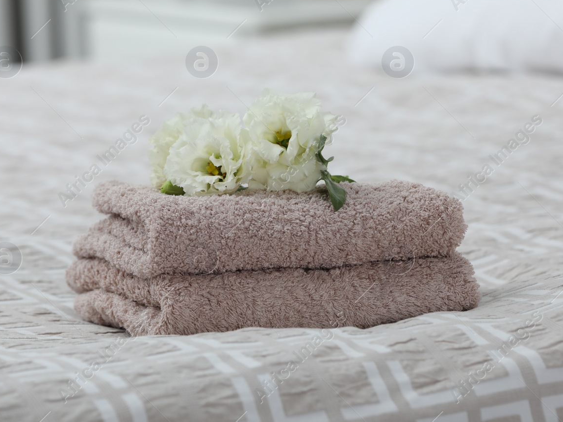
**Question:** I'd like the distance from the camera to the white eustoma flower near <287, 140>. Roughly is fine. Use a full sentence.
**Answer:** From the lens, the white eustoma flower near <287, 140> is about 958 mm away.

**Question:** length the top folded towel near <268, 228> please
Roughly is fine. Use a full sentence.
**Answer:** The longest visible dimension of the top folded towel near <268, 228> is 284 mm.

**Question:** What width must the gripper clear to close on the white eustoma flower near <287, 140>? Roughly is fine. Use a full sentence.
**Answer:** A grasp on the white eustoma flower near <287, 140> requires a jaw opening of about 70 mm.

